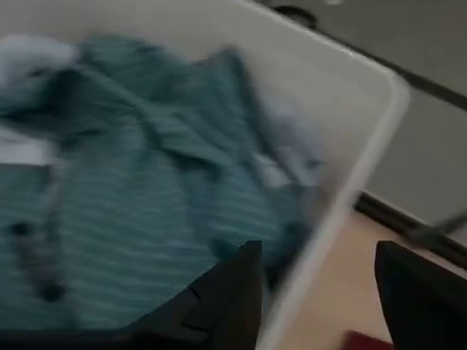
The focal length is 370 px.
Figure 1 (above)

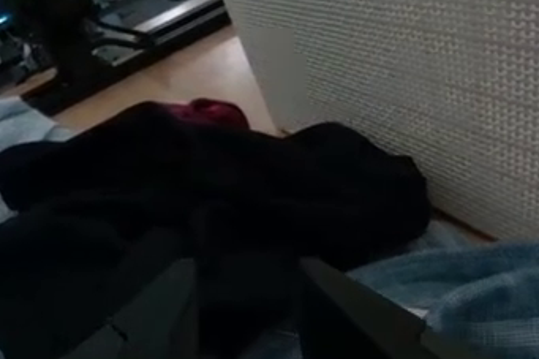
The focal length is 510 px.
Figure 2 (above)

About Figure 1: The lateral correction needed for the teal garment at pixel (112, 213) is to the left.
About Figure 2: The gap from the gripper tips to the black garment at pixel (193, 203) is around 0.10 m.
